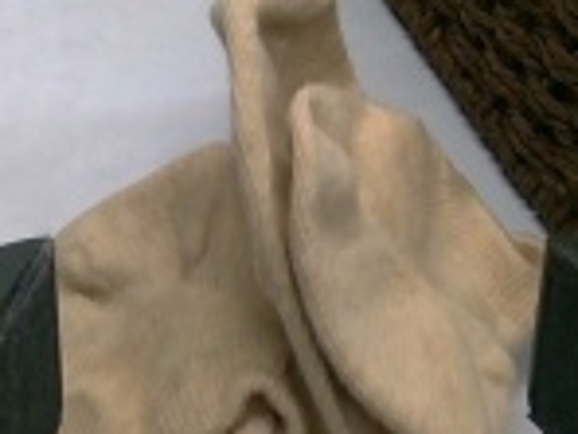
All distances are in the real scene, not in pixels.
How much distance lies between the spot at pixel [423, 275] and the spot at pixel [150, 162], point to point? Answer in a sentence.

The distance of the spot at pixel [423, 275] from the spot at pixel [150, 162] is about 9.0 cm.

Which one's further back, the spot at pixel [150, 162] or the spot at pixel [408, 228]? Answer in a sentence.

Of the spot at pixel [150, 162] and the spot at pixel [408, 228], the one sitting further away is the spot at pixel [150, 162].

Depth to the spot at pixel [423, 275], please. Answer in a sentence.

The image puts the spot at pixel [423, 275] at a depth of 16.5 cm.

